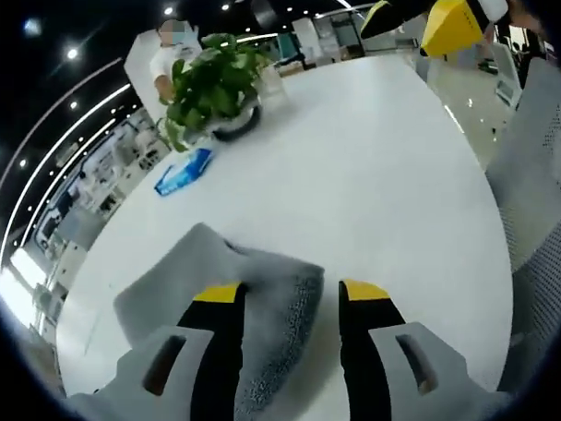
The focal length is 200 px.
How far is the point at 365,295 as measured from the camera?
0.086 m

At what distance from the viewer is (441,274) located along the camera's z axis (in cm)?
10.6

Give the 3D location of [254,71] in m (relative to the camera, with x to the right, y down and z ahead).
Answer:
(-0.070, -0.351, 0.405)

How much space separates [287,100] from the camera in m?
0.634

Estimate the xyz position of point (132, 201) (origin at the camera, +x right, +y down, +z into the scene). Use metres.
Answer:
(-0.606, -0.026, 0.632)

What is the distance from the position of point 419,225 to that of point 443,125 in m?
0.218

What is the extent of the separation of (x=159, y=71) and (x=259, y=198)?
1.407 metres

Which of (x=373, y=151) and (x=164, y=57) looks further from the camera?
(x=164, y=57)

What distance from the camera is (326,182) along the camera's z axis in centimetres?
23.6

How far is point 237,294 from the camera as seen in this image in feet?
0.304

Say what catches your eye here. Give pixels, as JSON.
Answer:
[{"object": "towel", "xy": [252, 299]}]

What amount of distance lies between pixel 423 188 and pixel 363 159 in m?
0.095

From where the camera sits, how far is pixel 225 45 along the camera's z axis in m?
0.378

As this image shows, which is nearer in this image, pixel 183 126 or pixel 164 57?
pixel 183 126

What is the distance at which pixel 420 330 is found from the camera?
0.052 meters

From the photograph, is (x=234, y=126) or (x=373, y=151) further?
(x=234, y=126)

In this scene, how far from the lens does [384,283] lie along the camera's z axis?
12.7cm

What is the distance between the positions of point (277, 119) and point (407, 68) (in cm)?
60.5
